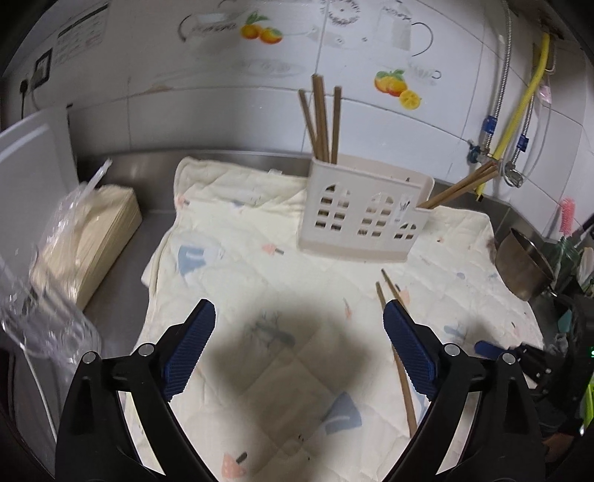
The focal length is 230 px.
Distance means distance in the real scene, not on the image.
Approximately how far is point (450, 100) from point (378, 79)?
16.5cm

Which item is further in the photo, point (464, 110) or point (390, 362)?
point (464, 110)

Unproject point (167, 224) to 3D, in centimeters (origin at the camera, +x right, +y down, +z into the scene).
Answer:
(-23.5, -2.7, 36.0)

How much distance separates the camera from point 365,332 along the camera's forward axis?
25.0 centimetres

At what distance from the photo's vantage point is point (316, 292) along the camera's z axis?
290 mm

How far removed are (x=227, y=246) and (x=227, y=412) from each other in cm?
22.6

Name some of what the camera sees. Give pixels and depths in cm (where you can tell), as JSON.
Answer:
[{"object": "white slotted utensil holder", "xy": [366, 219], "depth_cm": 30.3}, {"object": "metal bowl", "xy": [525, 263]}, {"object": "pale quilted cloth", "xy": [297, 371], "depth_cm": 20.3}]

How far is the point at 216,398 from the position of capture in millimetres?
165

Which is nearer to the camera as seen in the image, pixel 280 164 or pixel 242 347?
pixel 242 347

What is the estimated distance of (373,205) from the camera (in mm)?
288

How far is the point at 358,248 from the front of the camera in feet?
1.11

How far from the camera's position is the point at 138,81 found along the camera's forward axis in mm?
246

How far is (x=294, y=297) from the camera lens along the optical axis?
27.8 centimetres

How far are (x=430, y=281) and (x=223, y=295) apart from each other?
31.9 cm

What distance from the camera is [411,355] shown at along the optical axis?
0.251 ft

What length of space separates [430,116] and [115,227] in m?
0.58

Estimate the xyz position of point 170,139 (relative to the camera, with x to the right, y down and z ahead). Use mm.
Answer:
(-227, -178, 331)
